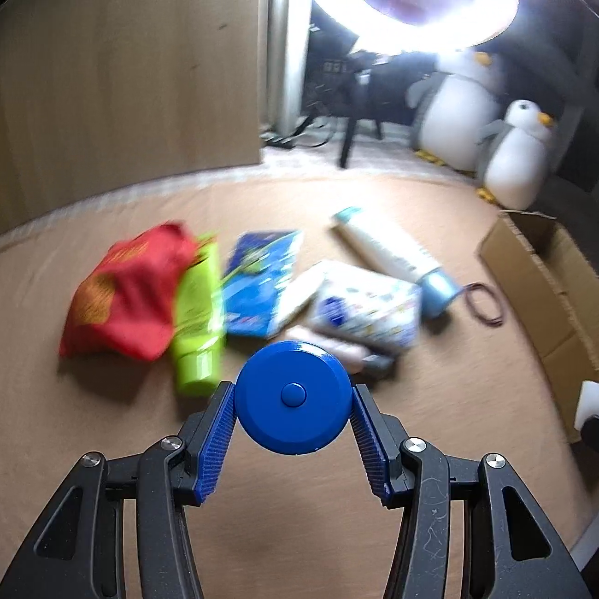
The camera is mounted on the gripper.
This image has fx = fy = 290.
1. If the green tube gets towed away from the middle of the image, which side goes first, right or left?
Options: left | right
left
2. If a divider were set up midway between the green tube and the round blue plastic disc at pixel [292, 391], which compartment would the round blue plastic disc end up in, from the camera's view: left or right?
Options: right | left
right
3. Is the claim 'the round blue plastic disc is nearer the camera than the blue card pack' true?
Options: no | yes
yes
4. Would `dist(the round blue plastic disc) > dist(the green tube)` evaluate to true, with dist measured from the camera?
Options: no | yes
no
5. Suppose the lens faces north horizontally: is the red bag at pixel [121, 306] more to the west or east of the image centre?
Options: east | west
west
